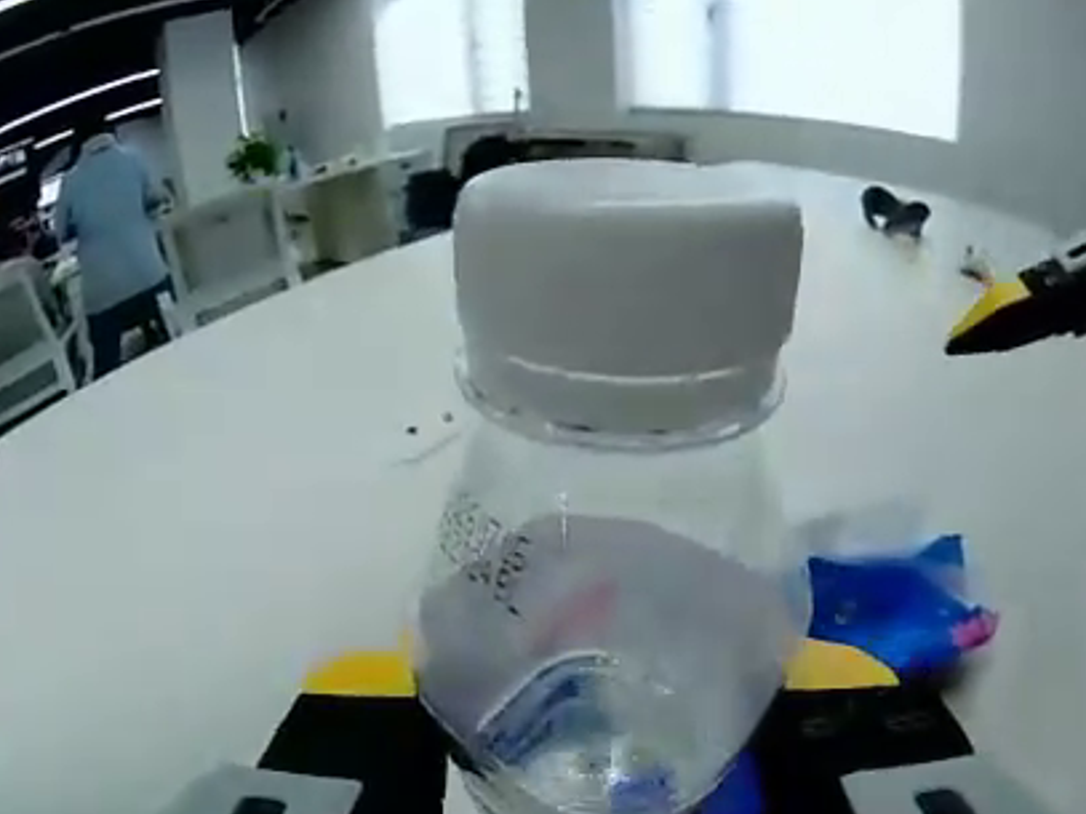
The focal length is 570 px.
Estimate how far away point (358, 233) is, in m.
3.138
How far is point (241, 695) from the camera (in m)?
0.248
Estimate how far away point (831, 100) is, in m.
2.043
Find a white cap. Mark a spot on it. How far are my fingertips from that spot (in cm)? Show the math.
Where the fingertips would meet: at (570, 624), depth ≈ 12.4 cm
White cap: at (623, 284), depth ≈ 5.4 cm
Forward = object depth − fingertip depth = 5.4 − 12.4 = -7.0 cm
Right of the fingertips ≈ 0.7 cm
Down from the fingertips ≈ -6.2 cm
Straight-line distance = √(forward² + right² + down²) = √((-7.0)² + 0.7² + (-6.2)²) = 9.4 cm
